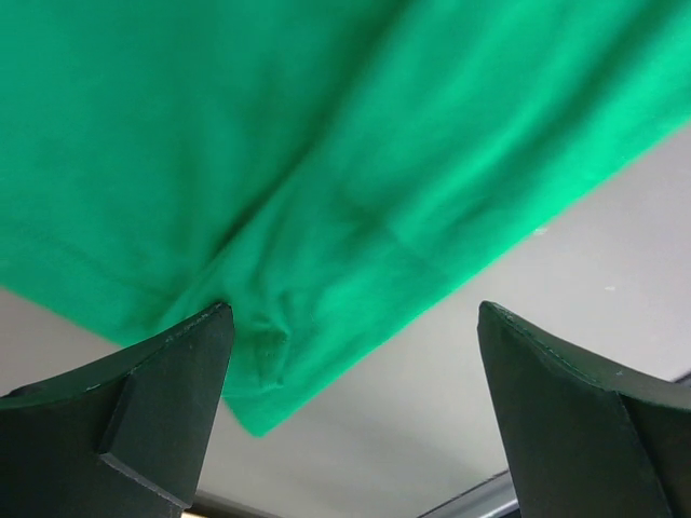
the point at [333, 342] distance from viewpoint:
18.4 cm
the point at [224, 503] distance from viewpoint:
26.5 cm
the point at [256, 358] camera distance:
18.4 cm
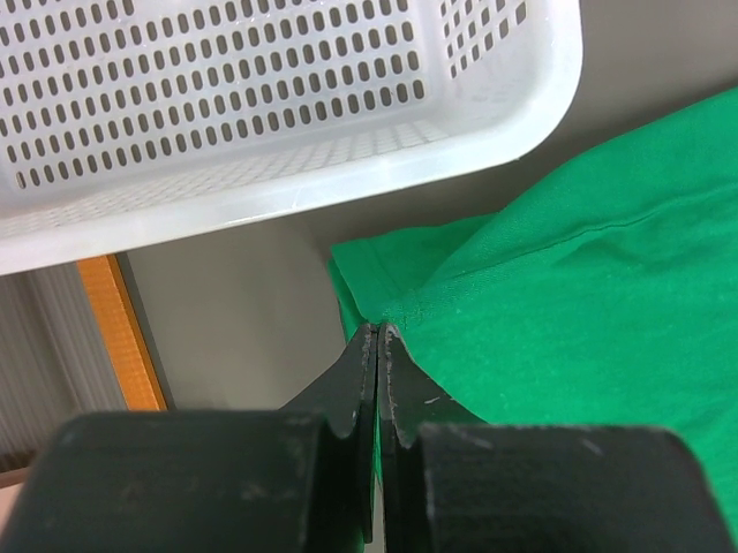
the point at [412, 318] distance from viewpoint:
27.2 cm
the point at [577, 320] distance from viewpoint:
27.8 cm
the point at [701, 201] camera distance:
26.2 cm
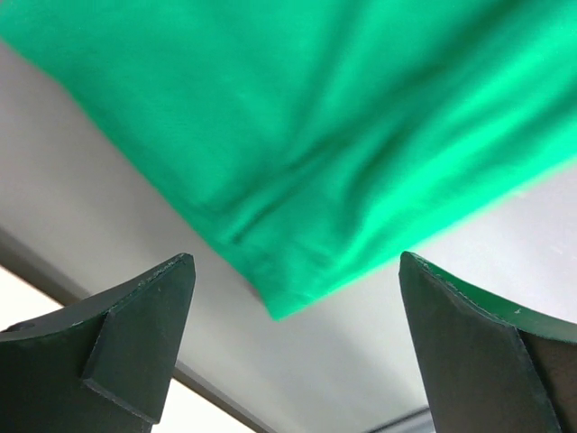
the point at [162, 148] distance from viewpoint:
17.2 cm
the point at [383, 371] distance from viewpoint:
26.1 cm
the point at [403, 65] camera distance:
15.5 cm
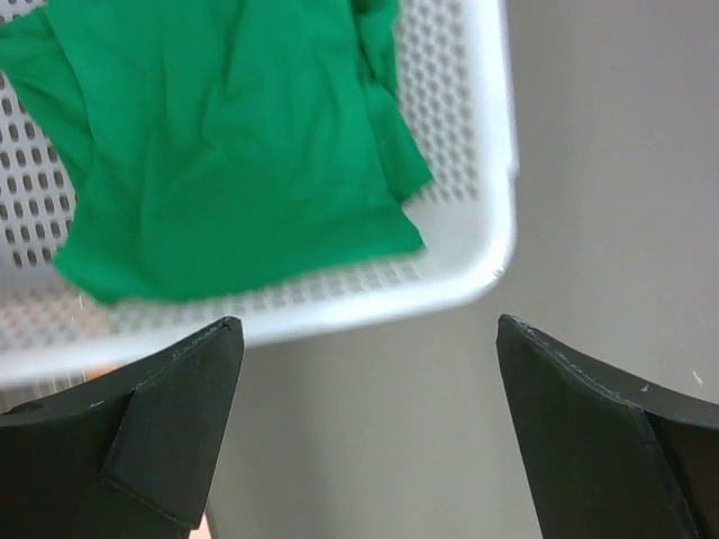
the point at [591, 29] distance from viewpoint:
31.7 cm
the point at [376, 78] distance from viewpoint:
26.7 cm
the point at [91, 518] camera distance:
7.3 cm
